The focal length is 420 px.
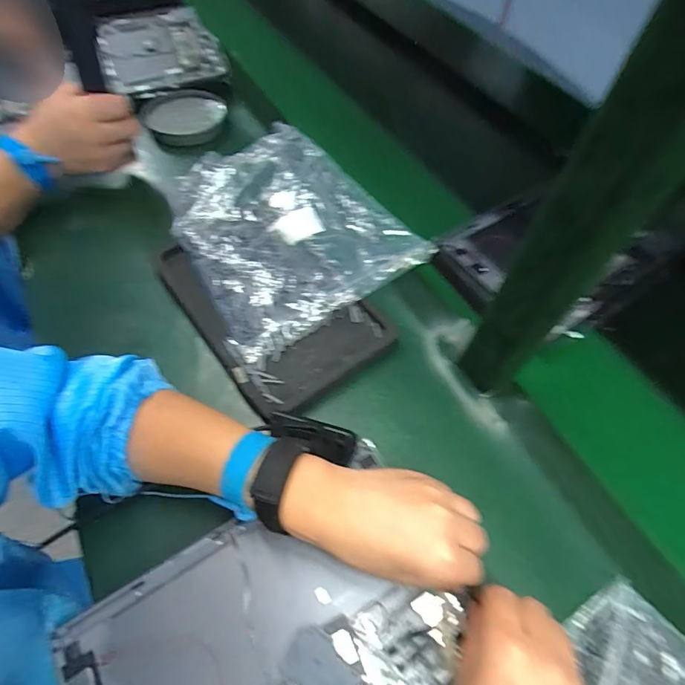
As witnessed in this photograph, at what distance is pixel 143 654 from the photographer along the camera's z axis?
284mm

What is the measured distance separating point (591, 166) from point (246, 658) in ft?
1.204

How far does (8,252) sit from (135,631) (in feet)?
1.309

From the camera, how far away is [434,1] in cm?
71.9

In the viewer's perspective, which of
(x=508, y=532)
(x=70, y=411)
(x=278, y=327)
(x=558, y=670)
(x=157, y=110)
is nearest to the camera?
(x=558, y=670)

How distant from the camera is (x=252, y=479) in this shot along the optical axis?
10.86 inches

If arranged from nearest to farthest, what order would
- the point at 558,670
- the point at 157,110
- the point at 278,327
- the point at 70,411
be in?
1. the point at 558,670
2. the point at 70,411
3. the point at 278,327
4. the point at 157,110

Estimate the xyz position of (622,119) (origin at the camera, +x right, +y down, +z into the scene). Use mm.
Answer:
(135, -107, 204)

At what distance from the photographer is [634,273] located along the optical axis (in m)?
0.482

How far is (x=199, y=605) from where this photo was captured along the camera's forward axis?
0.299 meters

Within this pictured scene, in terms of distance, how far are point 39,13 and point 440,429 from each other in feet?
2.212

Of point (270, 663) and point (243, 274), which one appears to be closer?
point (270, 663)

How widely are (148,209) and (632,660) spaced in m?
0.612

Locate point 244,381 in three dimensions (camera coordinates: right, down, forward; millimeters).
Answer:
(-89, 35, 385)

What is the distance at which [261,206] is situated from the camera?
50.5 cm

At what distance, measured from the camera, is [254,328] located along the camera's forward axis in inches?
16.24

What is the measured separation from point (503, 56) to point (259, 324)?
89.6 cm

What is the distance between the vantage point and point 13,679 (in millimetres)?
242

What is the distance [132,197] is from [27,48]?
27.3cm

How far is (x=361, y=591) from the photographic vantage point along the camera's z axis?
30.6cm

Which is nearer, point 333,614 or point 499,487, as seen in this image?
point 333,614

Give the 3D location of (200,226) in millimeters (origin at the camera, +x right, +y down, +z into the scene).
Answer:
(-156, -129, 469)

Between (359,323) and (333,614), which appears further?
(359,323)
